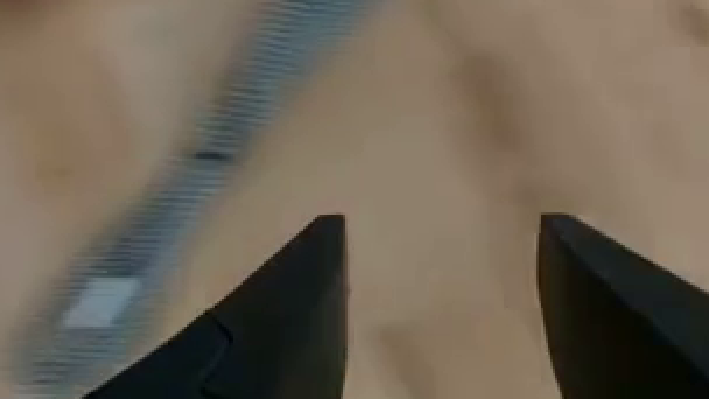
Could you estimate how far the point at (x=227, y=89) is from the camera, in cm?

The depth is 23.4 centimeters.

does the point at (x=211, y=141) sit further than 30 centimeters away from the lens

no

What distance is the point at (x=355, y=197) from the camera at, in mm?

That's 227 millimeters.

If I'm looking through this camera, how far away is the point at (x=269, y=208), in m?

Maybe 0.230 meters.

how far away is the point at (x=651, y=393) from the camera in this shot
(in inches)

2.9 inches from the camera.

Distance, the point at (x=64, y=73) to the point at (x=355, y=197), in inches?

They're about 4.0 inches apart.

